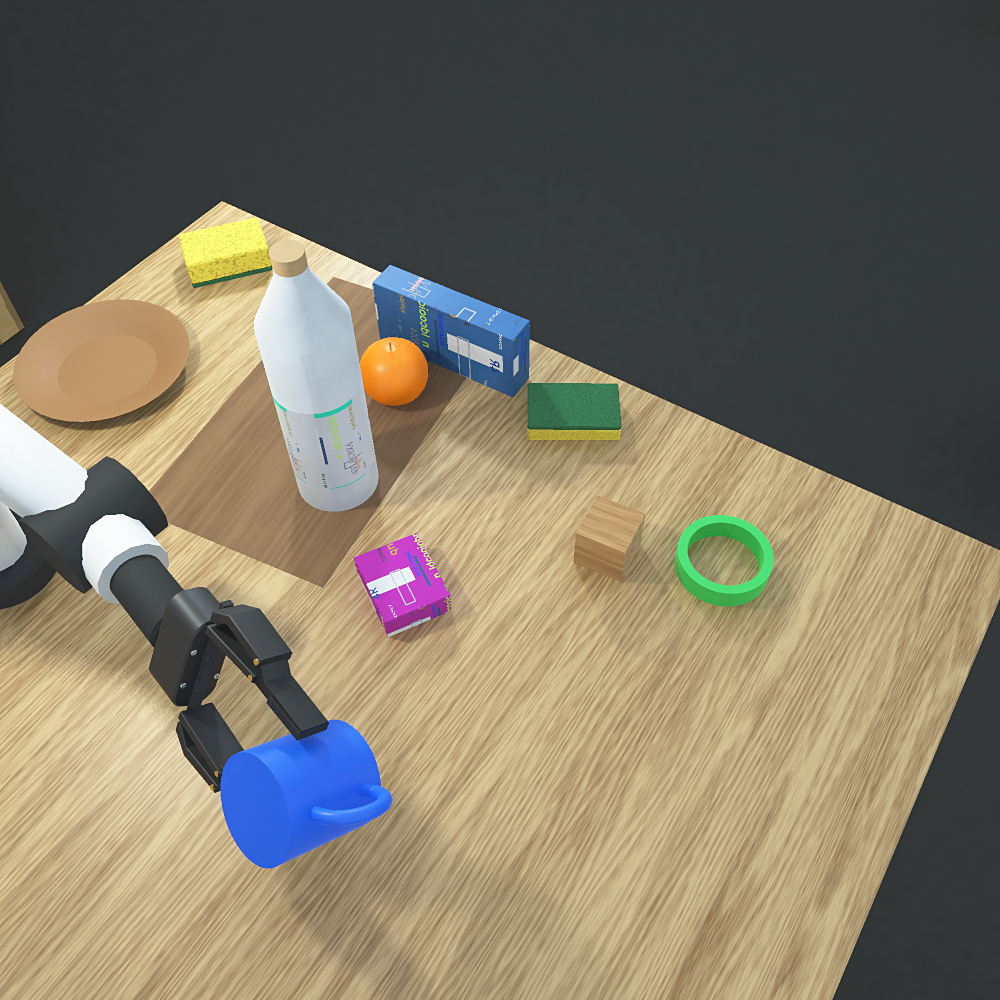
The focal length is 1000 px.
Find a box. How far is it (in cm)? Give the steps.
Position in the image: (403, 584)
Endpoints: (385, 545), (422, 622)
Size in the image = sqrt((422 - 385)**2 + (622 - 545)**2) = 85 px
Physical size ~ 8.9 cm
Distance = focal length * physical size / size in the image = 1000 * 8.9 / 85 = 104.7 cm
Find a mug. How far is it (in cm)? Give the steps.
Position in the image: (300, 793)
Endpoints: (227, 823), (373, 755)
Size in the image = sqrt((373 - 227)**2 + (823 - 755)**2) = 161 px
Physical size ~ 11.0 cm
Distance = focal length * physical size / size in the image = 1000 * 11.0 / 161 = 68.3 cm
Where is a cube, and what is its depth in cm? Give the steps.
Position in the image: (608, 538)
Endpoints: (595, 570), (621, 505)
Size in the image = sqrt((621 - 595)**2 + (570 - 505)**2) = 70 px
Physical size ~ 7.1 cm
Distance = focal length * physical size / size in the image = 1000 * 7.1 / 70 = 101.4 cm
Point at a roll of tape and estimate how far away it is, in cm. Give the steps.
Position in the image: (737, 533)
Endpoints: (678, 545), (769, 576)
Size in the image = sqrt((769 - 678)**2 + (576 - 545)**2) = 96 px
Physical size ~ 9.3 cm
Distance = focal length * physical size / size in the image = 1000 * 9.3 / 96 = 96.9 cm
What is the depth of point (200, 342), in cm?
122.1
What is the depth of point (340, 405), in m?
0.94
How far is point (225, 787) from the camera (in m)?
0.69
